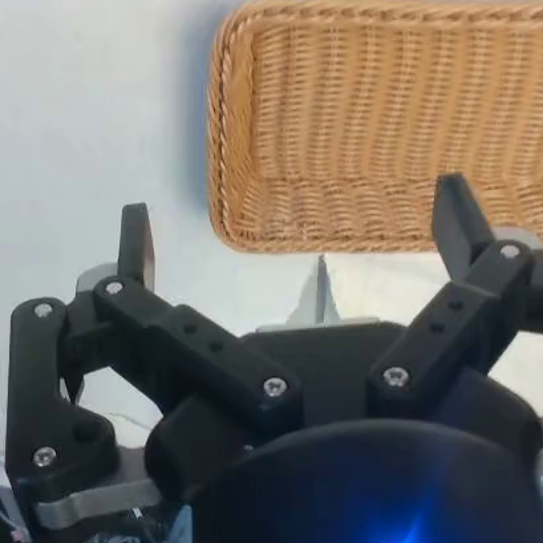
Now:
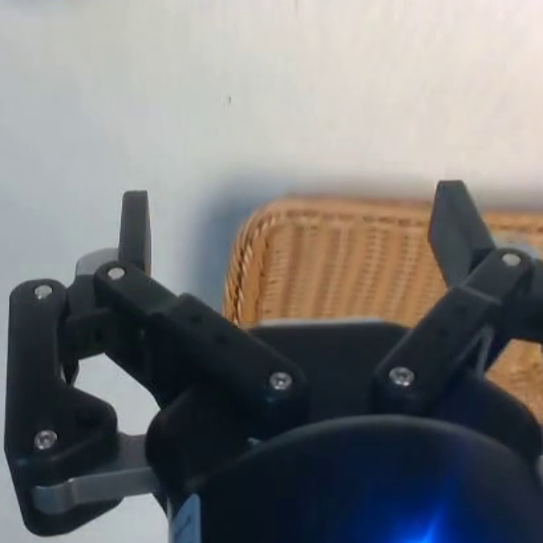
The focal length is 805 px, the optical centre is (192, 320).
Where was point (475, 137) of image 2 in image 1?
out of view
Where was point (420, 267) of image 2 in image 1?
[417, 74]
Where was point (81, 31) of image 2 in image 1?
out of view
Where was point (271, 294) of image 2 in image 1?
[264, 113]
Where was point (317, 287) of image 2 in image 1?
[312, 103]
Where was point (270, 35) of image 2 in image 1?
out of view
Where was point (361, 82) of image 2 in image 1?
out of view
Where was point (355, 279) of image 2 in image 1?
[350, 92]
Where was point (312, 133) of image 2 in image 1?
out of view
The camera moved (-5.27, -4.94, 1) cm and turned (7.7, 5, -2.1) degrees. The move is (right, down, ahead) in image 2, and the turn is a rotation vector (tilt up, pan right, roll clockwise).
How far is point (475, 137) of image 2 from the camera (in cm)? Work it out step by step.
Same point in image 1: out of view, so can't triangulate
Depth by eye: about 52.4 cm
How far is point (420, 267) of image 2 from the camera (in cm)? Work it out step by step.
Same point in image 1: (417, 74)
Lens distortion: small
Corrected for the turn = (417, 74) rotated by (-7.7, -5, 2.1) degrees = (344, 199)
Shift in x = 344 - 420 = -76 px
Pixels from centre = 344 - 192 = 152 px
Depth = (focal length * move right - pixels from centre * move ahead) / shift = (805 * (-5.27) - 152 * 1) / (-76) = (-4242.35 - 152) / (-76) = -4394.35 / (-76) = 57.8 cm
